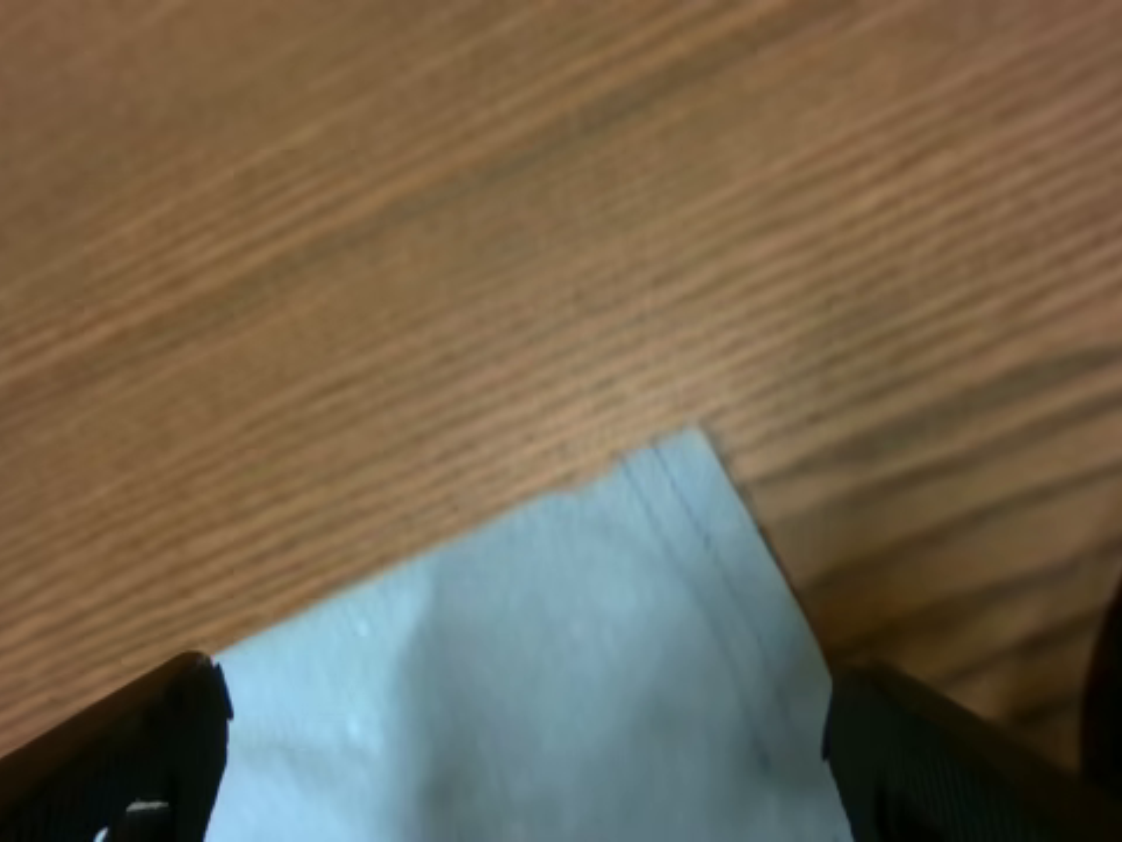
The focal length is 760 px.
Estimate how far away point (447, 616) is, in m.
0.147
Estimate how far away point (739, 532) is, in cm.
13.5
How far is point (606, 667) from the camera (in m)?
0.138
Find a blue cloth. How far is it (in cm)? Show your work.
Position in the image: (557, 688)
Opposite edges: (255, 637), (812, 637)
Apparent span = 812 - 255 = 557 px
Real span: about 10.9 cm
Depth = focal length * real span / apparent span = 760 * 10.9 / 557 = 14.9 cm
